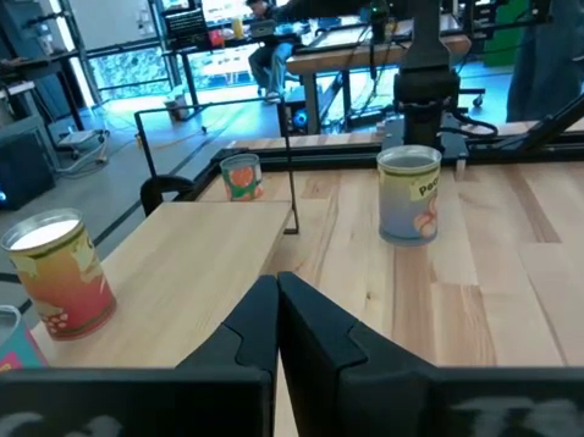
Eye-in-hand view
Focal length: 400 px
<question>Is the small can at pixel column 408, row 162 small enough across to fit a 14 centimeters opening?
[a] No [b] Yes</question>
<answer>b</answer>
<question>So how far away from us is the small can at pixel column 408, row 162 in this picture?
[a] 45.3 centimeters [b] 26.9 centimeters</question>
<answer>a</answer>
<question>longest dimension the small can at pixel column 408, row 162
[a] 23.7 centimeters [b] 101.0 centimeters [c] 11.5 centimeters [d] 48.9 centimeters</question>
<answer>c</answer>
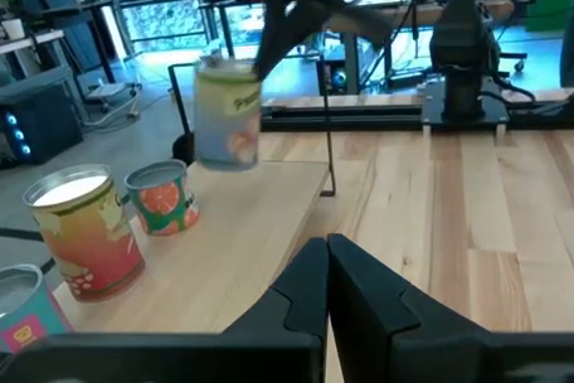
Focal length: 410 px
<question>So how far away from us is the small can at pixel column 227, row 83 in this picture?
[a] 23.3 centimeters [b] 38.7 centimeters [c] 106.8 centimeters [d] 64.3 centimeters</question>
<answer>b</answer>
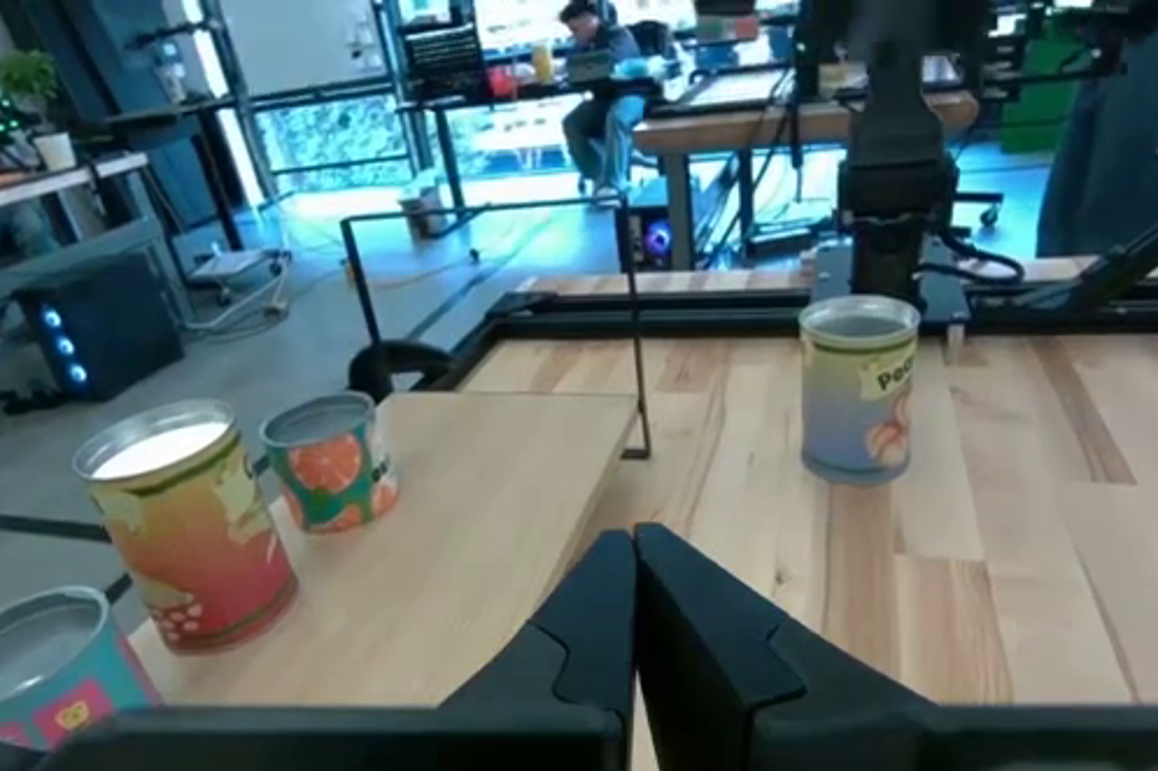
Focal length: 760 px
<question>So how far away from us is the small can at pixel column 164, row 464 in this picture?
[a] 31.9 centimeters [b] 69.2 centimeters</question>
<answer>a</answer>
